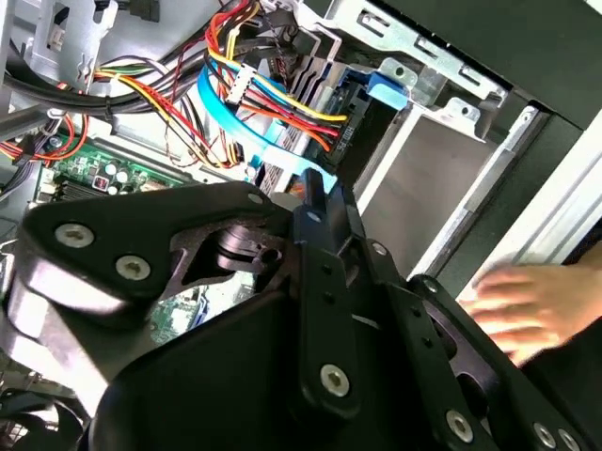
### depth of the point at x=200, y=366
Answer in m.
approx. 0.065 metres

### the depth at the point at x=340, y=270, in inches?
approx. 3.8 inches

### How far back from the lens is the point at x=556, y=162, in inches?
approx. 6.4 inches

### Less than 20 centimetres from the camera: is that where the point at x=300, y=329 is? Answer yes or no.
yes

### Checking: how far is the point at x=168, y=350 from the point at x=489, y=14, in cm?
approx. 15.1 centimetres

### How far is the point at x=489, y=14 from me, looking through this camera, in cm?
approx. 13.4 centimetres

